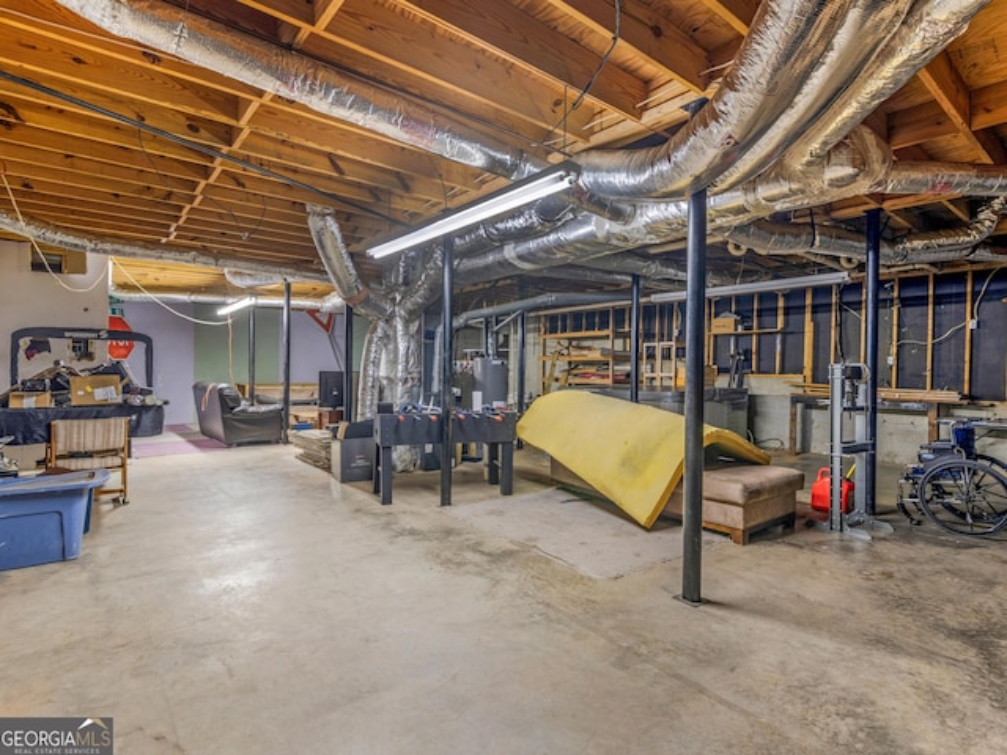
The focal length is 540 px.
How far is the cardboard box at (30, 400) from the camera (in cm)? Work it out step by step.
Endpoints: (7, 400), (52, 399)
True size: about 34.9 cm
Size in the image = sqrt((52 - 7)^2 + (400 - 399)^2) = 45 px
Depth = focal length * true size / size in the image = 540 * 34.9 / 45 = 418.8 cm
